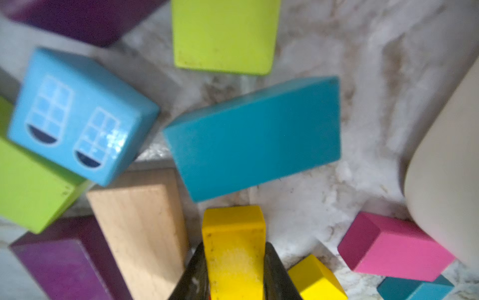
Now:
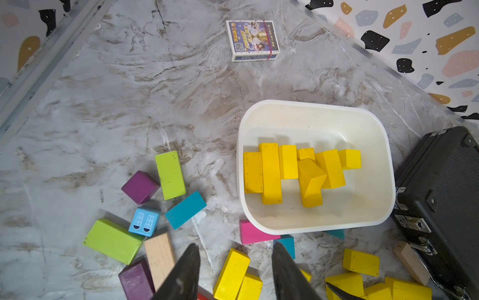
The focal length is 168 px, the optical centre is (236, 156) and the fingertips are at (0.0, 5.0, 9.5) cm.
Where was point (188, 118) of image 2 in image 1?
out of view
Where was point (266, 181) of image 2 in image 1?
out of view
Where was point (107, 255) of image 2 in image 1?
out of view
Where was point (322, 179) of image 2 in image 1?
out of view
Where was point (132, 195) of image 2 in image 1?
out of view
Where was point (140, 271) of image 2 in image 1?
[76, 256]
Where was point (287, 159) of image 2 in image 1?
out of view
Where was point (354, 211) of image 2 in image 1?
out of view
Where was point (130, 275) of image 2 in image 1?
[48, 257]
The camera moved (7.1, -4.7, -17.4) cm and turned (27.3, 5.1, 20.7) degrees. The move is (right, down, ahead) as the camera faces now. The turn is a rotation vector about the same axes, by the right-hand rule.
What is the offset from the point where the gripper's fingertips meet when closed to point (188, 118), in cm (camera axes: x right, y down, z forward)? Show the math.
In image 1: out of view, so can't triangulate
Estimated depth ≈ 26.0 cm
Right of the camera ≈ -7.5 cm
Down from the camera ≈ -5.4 cm
Offset = (right, down, depth) - fingertips = (-7.5, -5.4, 26.0) - (0.0, 5.0, 9.5) = (-7.5, -10.4, 16.5) cm
Is that point where the fingertips would close? no
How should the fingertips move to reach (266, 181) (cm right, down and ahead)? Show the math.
In image 1: out of view, so can't triangulate
Estimated depth ≈ 25.3 cm
Right of the camera ≈ 4.4 cm
Down from the camera ≈ 3.6 cm
Offset = (right, down, depth) - fingertips = (4.4, 3.6, 25.3) - (0.0, 5.0, 9.5) = (4.4, -1.4, 15.8) cm
Is that point where the fingertips would close? no
